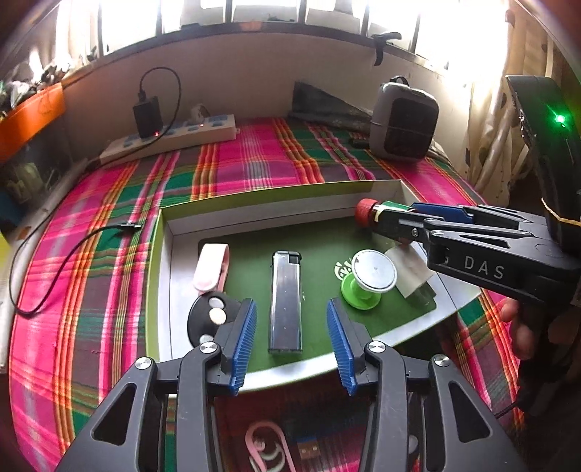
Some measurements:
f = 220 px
To set a cup at the far left of the pair in the image, next to which object should it go, the black round fob or the grey heater?
Answer: The black round fob.
Suppose a depth sensor read the black round fob as exactly as far away as the red-capped brown bottle located at column 369, row 212, and the reading for the red-capped brown bottle located at column 369, row 212 was accurate. Was the reading for the black round fob too low or too high?
Answer: Too high.
Using only one horizontal arrow key, which one, left or right, walks a crosshair from the black round fob onto the red-capped brown bottle located at column 369, row 212?
Answer: Right.
For a viewer looking at a mirror reflection of this photo, which item sits on the left-hand side, the dark lighter or the white plug adapter?
Answer: The white plug adapter.
Considering only the white power strip and the dark lighter, is the dark lighter in the background or the foreground?
Answer: The foreground.
If tape were laid horizontally from the left edge of the picture, which would it reach using less tape, the grey heater or the pink clip?
Answer: The pink clip.
